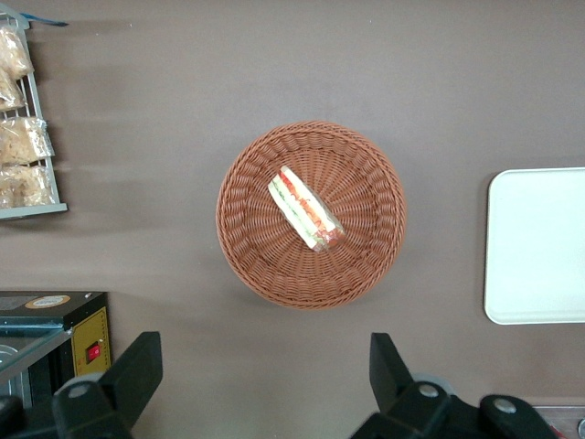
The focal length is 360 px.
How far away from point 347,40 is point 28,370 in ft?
2.27

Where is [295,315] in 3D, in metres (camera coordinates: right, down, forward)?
(0.001, 0.161, 0.628)

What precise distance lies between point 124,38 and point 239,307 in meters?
0.49

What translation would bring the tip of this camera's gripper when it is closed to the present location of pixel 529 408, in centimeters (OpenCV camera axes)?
(7.6, -0.2, -6.8)

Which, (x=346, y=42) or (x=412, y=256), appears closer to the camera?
(x=346, y=42)

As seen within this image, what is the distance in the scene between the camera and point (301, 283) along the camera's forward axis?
598 millimetres

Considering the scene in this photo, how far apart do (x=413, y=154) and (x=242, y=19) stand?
35.3 cm

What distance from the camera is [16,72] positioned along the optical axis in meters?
0.56

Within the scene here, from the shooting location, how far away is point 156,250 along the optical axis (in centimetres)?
62.0

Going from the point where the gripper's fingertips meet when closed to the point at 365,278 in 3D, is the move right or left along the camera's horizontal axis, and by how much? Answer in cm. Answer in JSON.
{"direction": "right", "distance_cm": 12.5}

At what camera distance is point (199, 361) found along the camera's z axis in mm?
645

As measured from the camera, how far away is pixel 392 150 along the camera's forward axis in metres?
0.59

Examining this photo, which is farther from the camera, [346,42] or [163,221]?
[163,221]

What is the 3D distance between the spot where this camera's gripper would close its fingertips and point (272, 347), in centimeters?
50.4

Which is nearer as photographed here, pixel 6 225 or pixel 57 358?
pixel 57 358

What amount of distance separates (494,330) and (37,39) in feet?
3.01

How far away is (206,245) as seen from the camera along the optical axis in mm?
617

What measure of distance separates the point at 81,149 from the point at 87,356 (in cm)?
34.2

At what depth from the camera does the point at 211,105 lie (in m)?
0.58

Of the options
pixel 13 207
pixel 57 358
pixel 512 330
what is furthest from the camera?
pixel 512 330

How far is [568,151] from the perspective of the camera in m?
0.58

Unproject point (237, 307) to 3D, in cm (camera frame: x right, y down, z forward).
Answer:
(-10.3, 14.8, 63.0)

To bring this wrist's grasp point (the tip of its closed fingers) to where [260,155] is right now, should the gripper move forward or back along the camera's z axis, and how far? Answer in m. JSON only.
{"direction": "forward", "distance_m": 0.390}

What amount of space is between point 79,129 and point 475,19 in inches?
26.47

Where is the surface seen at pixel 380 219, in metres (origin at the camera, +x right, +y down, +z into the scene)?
(0.139, -0.007, 0.577)

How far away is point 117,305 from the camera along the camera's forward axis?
2.084 feet

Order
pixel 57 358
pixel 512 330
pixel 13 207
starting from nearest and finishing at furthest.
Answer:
1. pixel 57 358
2. pixel 13 207
3. pixel 512 330
